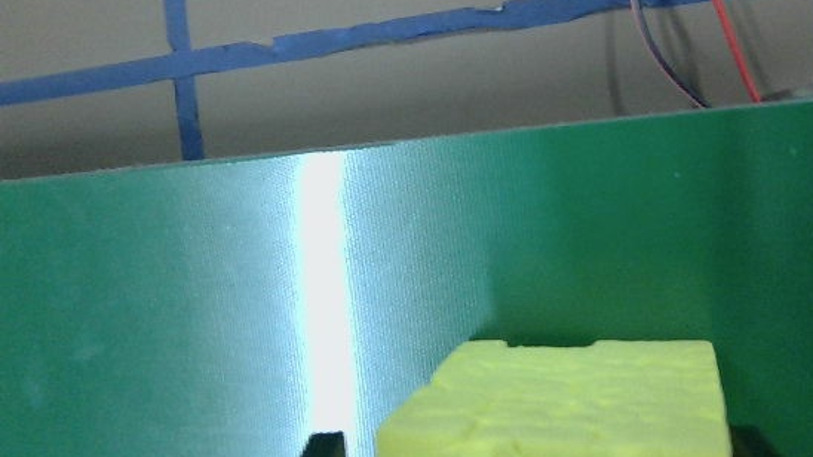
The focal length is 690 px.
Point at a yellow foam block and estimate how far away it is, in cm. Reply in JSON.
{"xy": [531, 451], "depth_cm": 12.1}
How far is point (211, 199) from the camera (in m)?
0.195
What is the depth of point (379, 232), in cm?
18.3
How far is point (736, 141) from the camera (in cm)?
15.7
